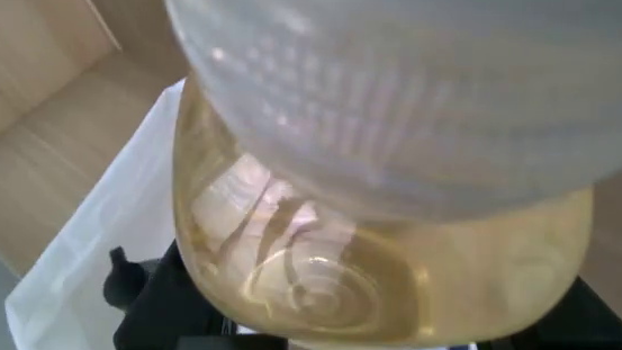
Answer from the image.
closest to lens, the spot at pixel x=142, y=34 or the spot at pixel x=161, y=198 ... the spot at pixel x=161, y=198
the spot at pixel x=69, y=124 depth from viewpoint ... 23.4 inches
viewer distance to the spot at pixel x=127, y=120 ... 23.0 inches
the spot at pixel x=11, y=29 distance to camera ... 19.5 inches
